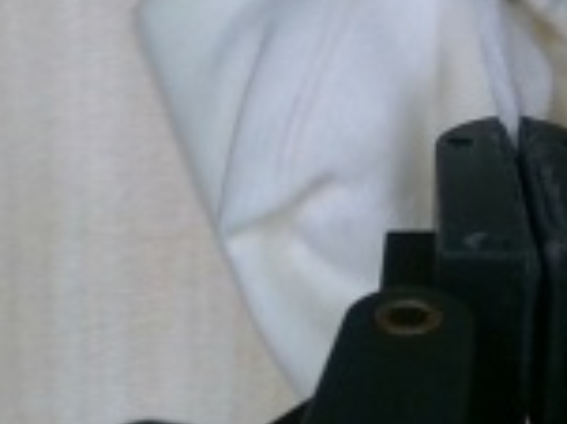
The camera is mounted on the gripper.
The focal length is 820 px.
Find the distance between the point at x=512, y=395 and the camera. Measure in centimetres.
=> 7.4 centimetres
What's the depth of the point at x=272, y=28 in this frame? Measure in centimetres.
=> 10.1 centimetres
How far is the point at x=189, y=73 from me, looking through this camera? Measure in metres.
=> 0.111 metres
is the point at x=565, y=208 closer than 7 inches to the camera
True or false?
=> true
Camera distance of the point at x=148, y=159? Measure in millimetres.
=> 169 millimetres
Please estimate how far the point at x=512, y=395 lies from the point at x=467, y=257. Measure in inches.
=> 0.6 inches
